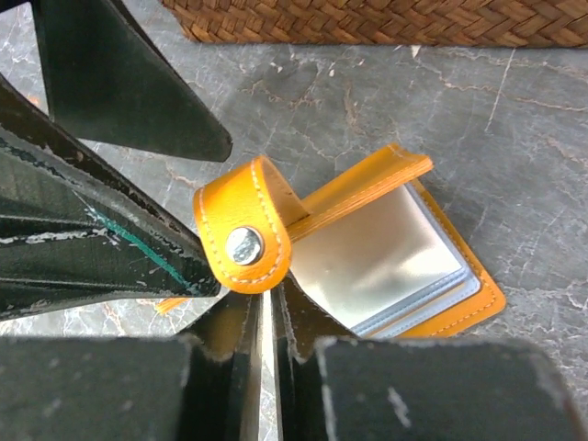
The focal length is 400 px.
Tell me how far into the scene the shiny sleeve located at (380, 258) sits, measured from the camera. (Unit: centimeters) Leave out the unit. 14.7
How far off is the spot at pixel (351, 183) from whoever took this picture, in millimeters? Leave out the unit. 140
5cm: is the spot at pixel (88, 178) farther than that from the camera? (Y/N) Y
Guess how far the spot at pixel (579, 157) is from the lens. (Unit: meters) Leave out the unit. 0.165
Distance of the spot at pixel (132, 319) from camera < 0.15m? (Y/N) N
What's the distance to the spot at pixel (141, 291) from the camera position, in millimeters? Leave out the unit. 109
